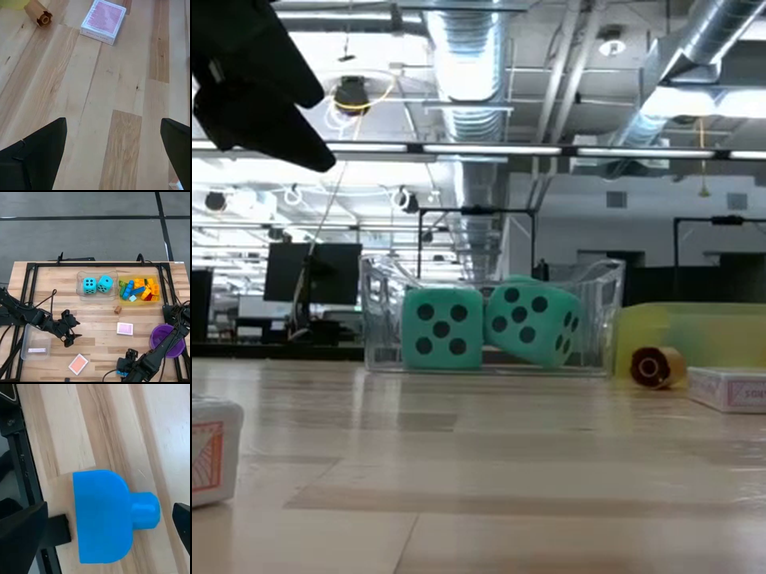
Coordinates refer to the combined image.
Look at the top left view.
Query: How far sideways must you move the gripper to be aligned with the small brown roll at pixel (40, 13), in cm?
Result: left 11.4
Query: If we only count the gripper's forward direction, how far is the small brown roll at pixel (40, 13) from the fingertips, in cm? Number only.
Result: 22.7
